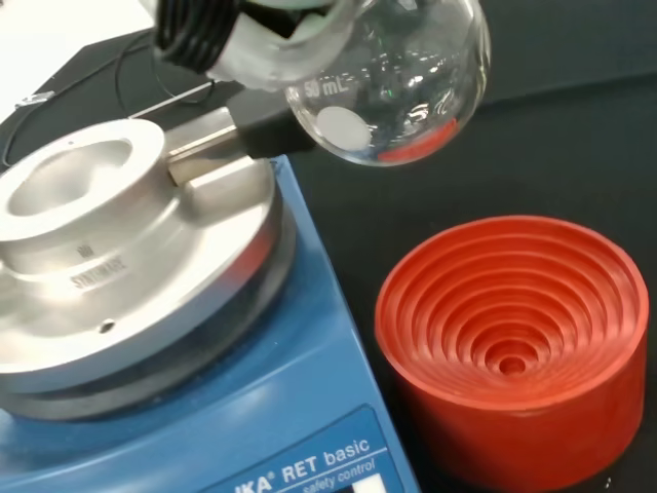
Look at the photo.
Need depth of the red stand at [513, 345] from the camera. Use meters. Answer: ~0.26 m
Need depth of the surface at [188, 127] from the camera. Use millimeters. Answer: ~249 mm
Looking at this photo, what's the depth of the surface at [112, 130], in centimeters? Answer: ~26 cm
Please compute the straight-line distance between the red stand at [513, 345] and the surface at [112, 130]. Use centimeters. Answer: ~19 cm
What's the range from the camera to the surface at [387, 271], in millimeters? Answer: ~331 mm
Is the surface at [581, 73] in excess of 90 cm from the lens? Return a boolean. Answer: false
